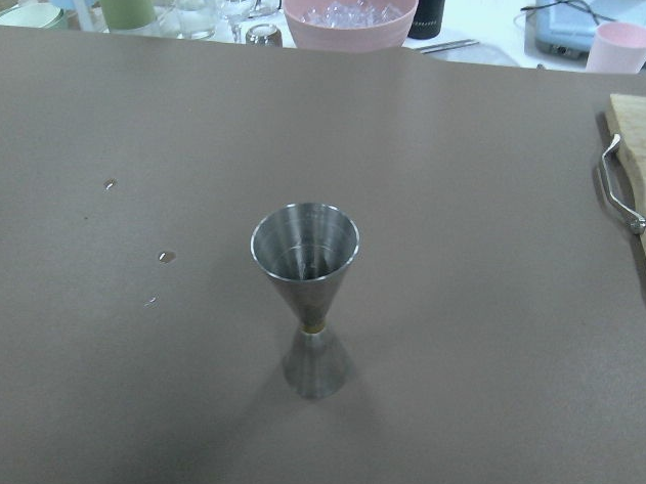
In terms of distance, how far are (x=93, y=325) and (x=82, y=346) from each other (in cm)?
1.6

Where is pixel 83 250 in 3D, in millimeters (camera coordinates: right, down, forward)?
(-184, 6, 367)

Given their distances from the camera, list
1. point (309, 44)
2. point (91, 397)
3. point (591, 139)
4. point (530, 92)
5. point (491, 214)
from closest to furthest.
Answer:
1. point (91, 397)
2. point (491, 214)
3. point (591, 139)
4. point (530, 92)
5. point (309, 44)

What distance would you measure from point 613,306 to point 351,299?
174 mm

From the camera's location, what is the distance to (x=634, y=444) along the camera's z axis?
0.255 m

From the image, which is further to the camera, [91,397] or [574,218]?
[574,218]

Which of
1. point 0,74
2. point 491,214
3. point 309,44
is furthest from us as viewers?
point 309,44

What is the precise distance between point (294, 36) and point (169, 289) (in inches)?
18.96

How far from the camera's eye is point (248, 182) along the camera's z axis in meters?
0.416

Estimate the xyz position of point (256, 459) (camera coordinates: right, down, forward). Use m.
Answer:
(-0.036, 0.118, 0.256)

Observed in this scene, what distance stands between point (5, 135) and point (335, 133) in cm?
33.0

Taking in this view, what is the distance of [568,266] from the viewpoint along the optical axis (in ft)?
1.115

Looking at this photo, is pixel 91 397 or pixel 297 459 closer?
pixel 297 459

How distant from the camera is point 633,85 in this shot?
494mm

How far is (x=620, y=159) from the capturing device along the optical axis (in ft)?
1.342

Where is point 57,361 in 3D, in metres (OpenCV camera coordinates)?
(-0.168, 0.076, 0.301)

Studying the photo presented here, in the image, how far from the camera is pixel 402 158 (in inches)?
17.01

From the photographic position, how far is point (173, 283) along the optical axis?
0.341 m

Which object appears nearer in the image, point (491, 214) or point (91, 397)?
point (91, 397)

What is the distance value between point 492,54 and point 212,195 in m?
0.506

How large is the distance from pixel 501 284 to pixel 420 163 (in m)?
0.143

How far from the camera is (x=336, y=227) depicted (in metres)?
0.224

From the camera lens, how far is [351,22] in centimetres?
71.7
